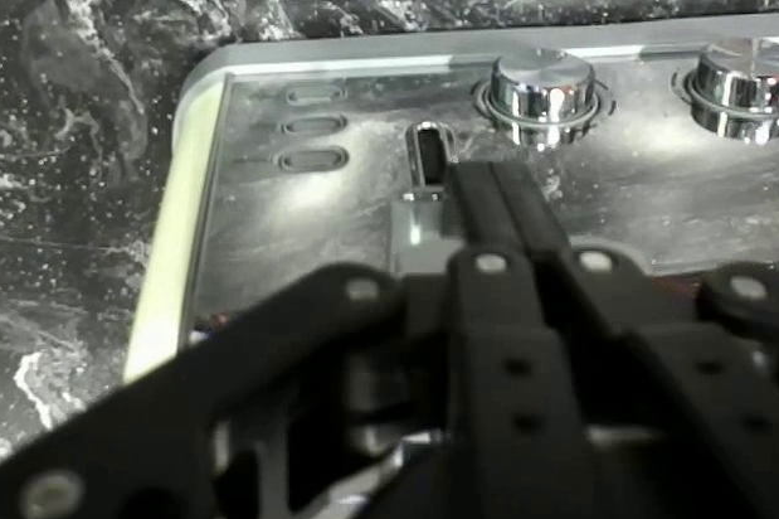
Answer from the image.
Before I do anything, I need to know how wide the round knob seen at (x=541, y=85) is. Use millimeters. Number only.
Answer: 28
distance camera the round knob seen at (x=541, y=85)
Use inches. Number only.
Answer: 9.7
